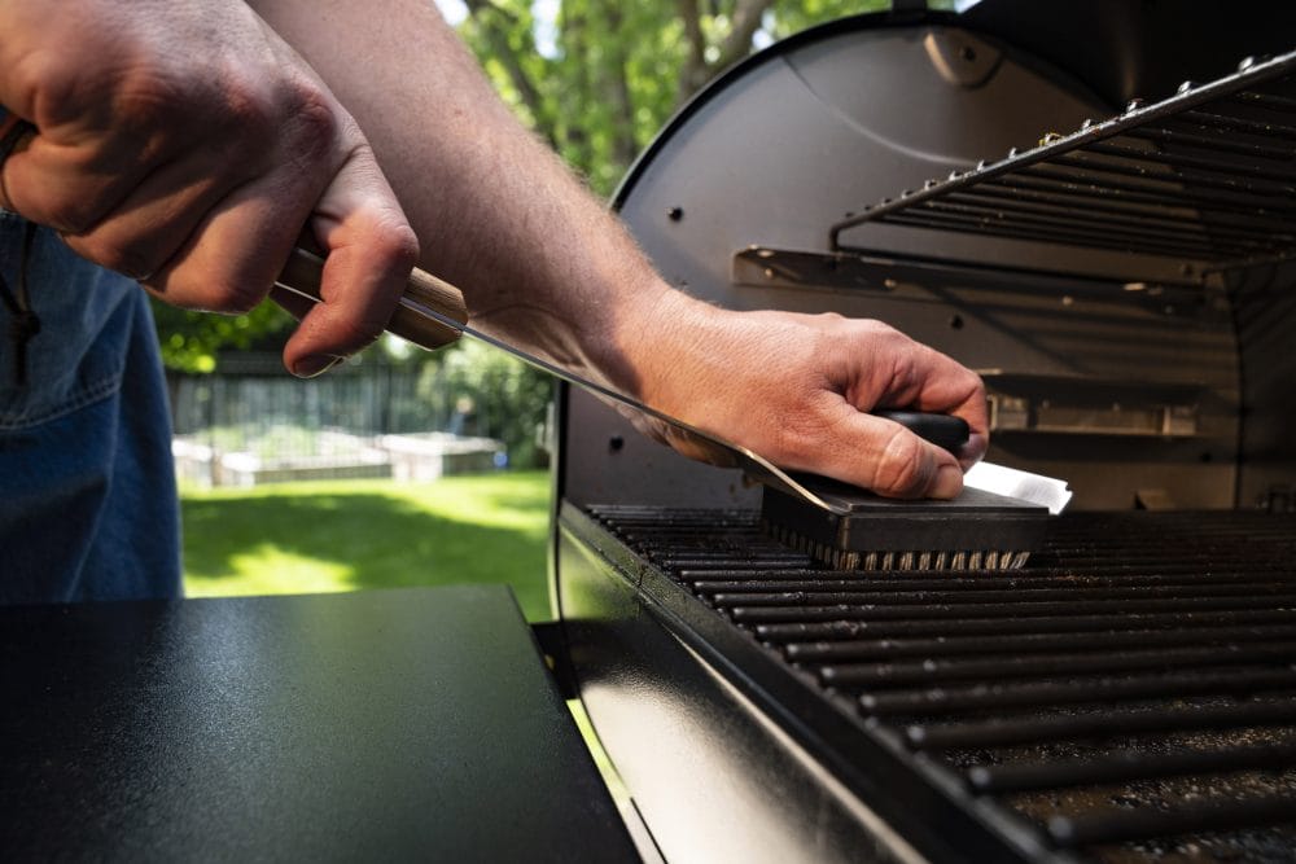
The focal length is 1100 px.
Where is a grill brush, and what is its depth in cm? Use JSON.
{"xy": [788, 496], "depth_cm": 50.8}
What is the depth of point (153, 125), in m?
0.359
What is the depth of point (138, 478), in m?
0.738
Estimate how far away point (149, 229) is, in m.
0.396
